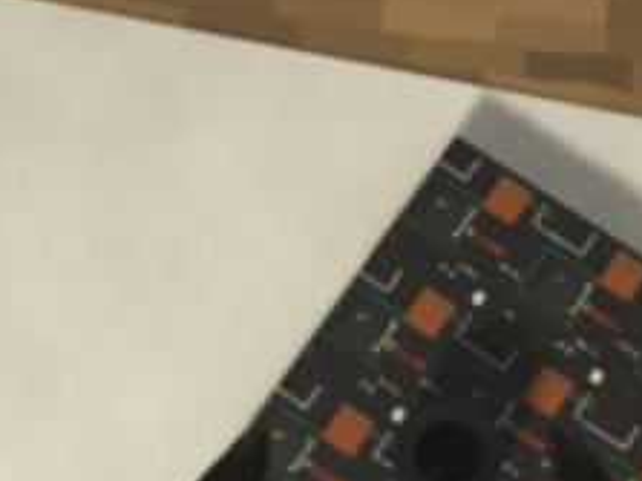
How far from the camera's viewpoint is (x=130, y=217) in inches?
14.81

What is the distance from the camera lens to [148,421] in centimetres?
35.1

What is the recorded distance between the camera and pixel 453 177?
345mm

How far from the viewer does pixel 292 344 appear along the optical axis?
35.1 centimetres

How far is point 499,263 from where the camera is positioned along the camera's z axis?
1.091ft

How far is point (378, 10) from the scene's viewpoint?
0.388 m

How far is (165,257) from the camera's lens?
1.211ft

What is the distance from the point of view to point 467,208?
34.1cm

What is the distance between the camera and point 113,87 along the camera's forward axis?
0.393 metres
